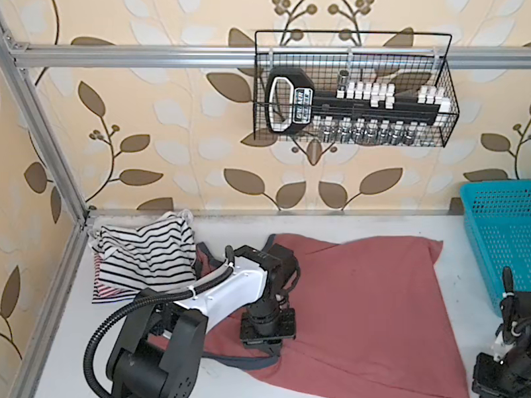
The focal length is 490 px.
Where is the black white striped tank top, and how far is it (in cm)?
(137, 259), 105.0 cm
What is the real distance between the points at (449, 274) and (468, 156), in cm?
27.9
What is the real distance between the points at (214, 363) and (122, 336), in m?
0.404
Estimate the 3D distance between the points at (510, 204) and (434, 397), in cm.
54.3
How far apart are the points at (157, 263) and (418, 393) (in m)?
0.600
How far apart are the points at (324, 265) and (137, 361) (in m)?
0.627
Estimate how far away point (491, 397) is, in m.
0.813
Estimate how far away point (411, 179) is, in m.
1.188
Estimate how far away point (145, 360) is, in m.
0.569
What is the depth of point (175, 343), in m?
0.557
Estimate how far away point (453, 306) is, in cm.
105.5
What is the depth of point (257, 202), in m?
1.245
